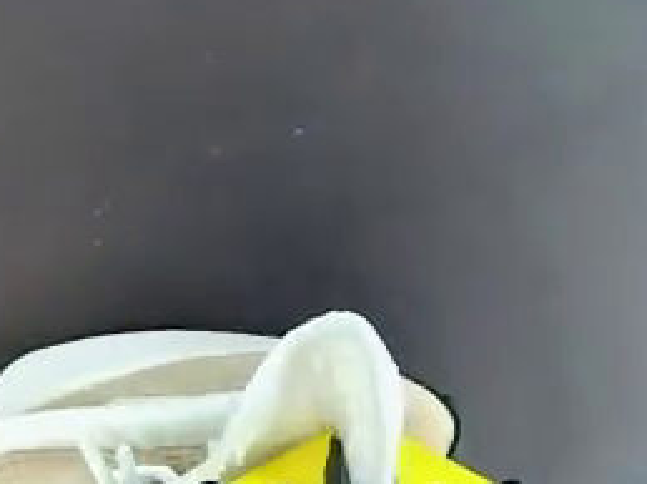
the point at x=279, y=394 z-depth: 10.8 cm.
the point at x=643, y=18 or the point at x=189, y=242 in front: The point at x=189, y=242.
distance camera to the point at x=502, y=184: 20.0 cm.
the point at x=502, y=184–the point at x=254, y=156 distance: 10.0 cm.
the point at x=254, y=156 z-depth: 16.2 cm.
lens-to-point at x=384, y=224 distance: 17.9 cm.
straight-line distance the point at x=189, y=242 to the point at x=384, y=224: 6.6 cm.
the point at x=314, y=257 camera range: 16.8 cm.
